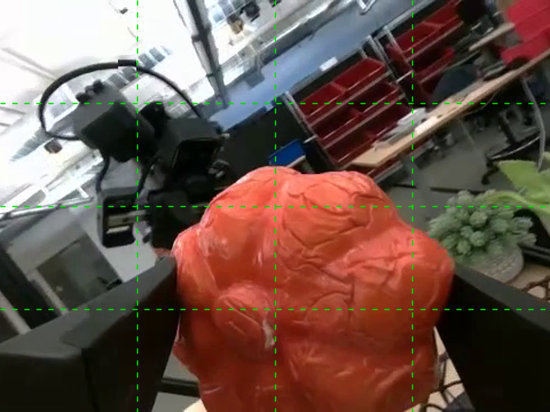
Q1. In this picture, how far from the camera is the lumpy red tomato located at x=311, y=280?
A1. The lumpy red tomato located at x=311, y=280 appears at a camera distance of 0.081 m.

